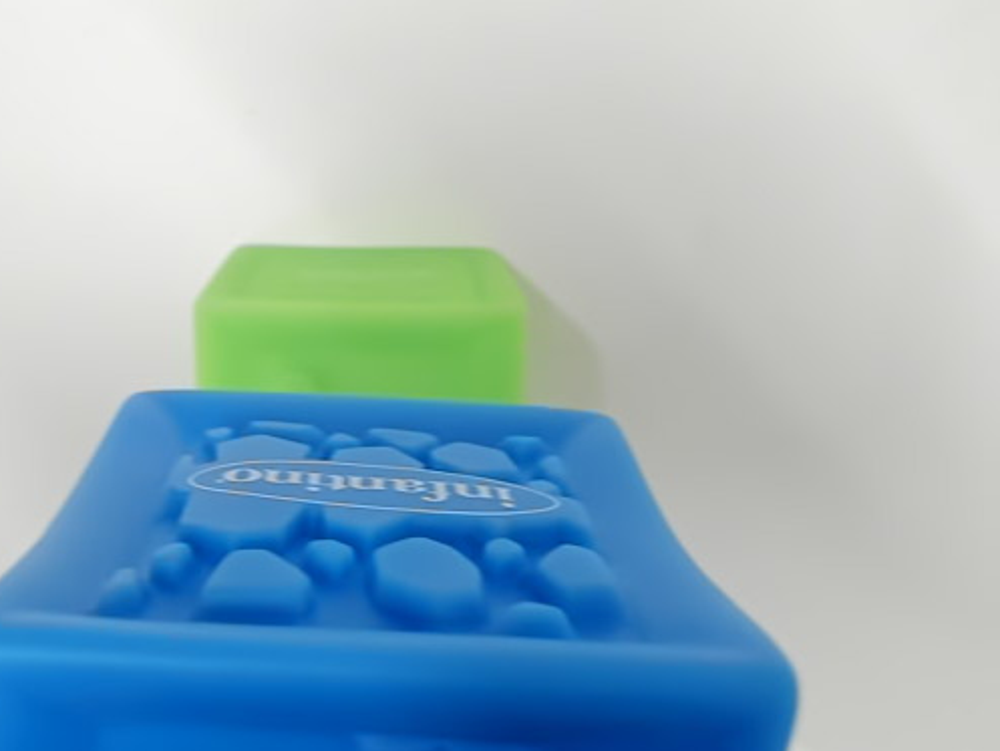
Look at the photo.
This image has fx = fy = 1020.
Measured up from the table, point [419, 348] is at 5 cm.
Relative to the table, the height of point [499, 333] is 5 cm.
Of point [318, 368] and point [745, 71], point [745, 71] is lower.
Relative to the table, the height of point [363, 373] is 5 cm.
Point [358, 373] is 5 cm above the table.
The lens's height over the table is 21 cm.
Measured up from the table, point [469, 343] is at 5 cm.
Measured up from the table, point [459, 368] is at 5 cm.
